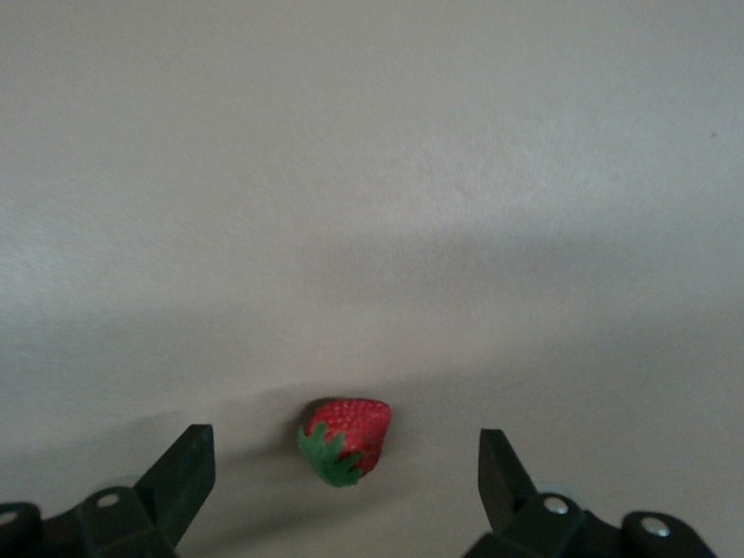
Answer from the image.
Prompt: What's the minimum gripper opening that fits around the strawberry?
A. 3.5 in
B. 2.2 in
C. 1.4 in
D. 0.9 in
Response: C

